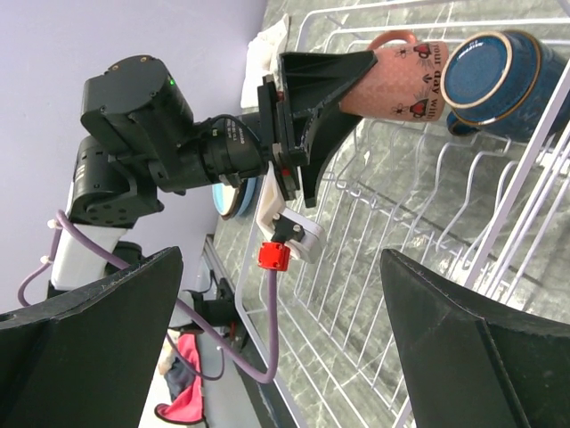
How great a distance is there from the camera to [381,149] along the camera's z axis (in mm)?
446

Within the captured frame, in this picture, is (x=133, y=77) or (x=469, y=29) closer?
(x=133, y=77)

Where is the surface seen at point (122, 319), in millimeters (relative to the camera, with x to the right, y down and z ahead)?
(-48, 31, 99)

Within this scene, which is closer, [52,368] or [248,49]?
[52,368]

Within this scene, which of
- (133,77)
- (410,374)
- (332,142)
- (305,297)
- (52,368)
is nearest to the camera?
(52,368)

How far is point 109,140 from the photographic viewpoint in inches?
10.43

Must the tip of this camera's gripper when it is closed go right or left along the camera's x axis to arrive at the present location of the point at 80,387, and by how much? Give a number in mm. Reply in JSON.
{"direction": "left", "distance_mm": 43}

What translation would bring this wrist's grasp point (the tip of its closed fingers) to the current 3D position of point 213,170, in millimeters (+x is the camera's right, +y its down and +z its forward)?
(-61, -54, 149)

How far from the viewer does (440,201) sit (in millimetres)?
365

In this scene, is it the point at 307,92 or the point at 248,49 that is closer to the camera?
the point at 307,92

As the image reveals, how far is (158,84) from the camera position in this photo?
0.787 ft

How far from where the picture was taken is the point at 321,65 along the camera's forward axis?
292 millimetres

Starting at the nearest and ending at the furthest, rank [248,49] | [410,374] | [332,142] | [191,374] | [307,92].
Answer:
1. [410,374]
2. [307,92]
3. [332,142]
4. [248,49]
5. [191,374]

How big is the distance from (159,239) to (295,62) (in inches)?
32.27

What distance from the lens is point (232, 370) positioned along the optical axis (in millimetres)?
799

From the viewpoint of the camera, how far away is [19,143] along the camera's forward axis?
2.468 feet

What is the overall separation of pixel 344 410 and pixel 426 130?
0.374m

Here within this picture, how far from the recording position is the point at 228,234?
2.949 feet

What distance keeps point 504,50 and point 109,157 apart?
11.51 inches

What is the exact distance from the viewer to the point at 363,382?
441mm

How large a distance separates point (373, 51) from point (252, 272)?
21.95 inches

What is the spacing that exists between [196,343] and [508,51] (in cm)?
106.7

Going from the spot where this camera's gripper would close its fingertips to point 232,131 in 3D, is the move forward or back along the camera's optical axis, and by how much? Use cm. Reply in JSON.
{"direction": "forward", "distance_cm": 13.7}

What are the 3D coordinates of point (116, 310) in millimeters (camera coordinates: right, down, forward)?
(-48, 27, 96)

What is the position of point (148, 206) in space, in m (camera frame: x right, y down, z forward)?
(-0.129, -0.005, 0.313)

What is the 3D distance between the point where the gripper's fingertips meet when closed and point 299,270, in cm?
45.0

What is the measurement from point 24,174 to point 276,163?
0.783m
